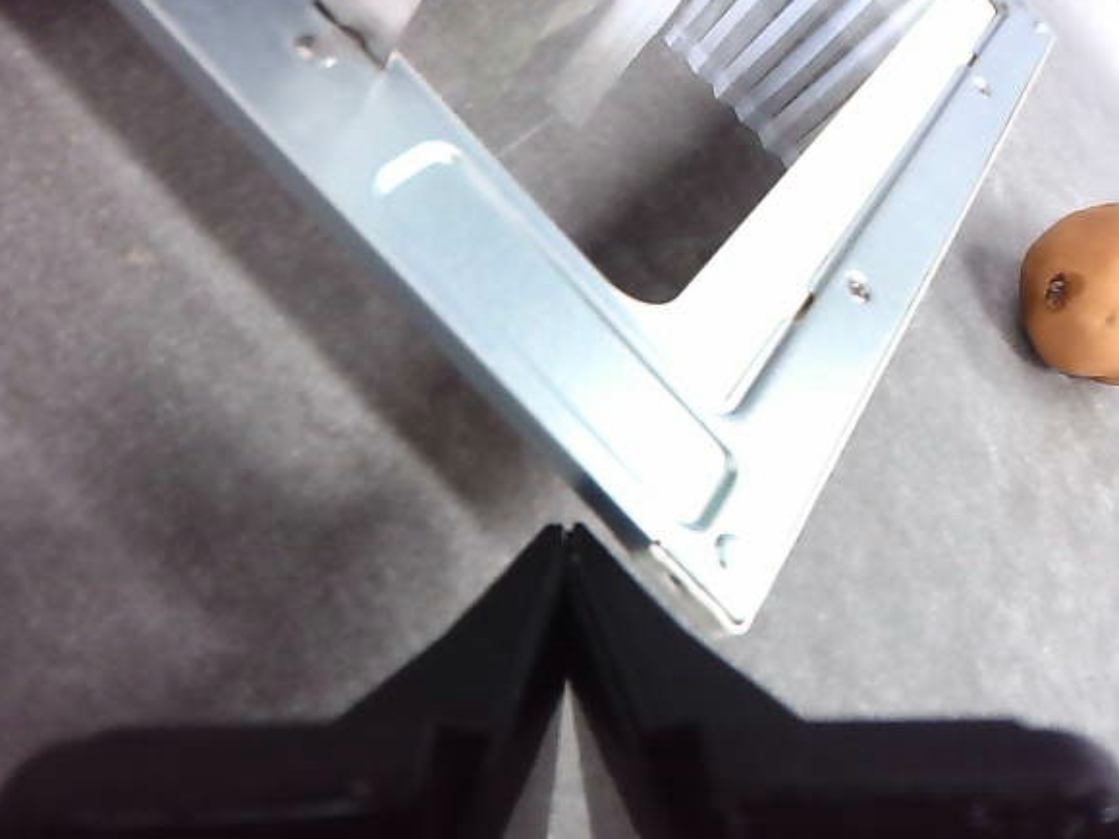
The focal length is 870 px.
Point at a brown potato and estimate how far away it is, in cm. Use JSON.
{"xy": [1096, 269], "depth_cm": 28.8}
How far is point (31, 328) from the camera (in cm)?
13.8
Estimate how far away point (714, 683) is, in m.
0.084
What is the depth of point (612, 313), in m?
0.143
